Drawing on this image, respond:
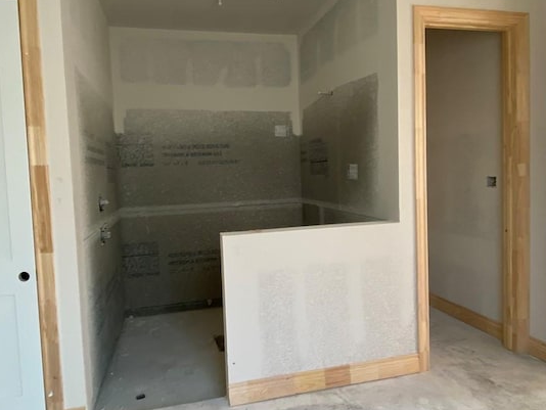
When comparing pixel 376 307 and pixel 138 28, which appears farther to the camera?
pixel 138 28

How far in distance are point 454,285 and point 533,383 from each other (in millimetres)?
1155

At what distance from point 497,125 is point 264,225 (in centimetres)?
239

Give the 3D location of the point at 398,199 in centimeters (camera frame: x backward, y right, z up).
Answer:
(-251, 84, 4)

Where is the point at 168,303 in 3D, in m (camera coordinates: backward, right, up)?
(-3.97, -1.15, -1.06)

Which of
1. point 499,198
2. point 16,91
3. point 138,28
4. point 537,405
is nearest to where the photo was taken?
point 16,91

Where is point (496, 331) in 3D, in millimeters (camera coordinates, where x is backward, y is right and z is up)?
(-3128, 1805, -1023)

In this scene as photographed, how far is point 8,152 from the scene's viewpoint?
186 cm

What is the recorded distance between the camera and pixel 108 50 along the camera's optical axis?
3.48m

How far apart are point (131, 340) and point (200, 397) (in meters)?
1.19

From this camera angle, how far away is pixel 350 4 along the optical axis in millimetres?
2890

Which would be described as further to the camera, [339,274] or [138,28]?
[138,28]

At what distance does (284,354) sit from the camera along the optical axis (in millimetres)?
2349

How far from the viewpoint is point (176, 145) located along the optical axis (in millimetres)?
3822

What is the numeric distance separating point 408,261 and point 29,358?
2.37m

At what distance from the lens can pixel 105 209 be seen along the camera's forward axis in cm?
297

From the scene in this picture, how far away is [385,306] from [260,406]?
103 cm

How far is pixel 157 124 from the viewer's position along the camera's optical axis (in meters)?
3.74

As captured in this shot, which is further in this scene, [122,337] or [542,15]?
[122,337]

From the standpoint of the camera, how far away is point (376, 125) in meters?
2.68

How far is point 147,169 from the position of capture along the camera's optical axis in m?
3.76

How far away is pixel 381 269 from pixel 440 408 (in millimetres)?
836

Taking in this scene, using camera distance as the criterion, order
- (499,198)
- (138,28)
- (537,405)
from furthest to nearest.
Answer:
(138,28), (499,198), (537,405)
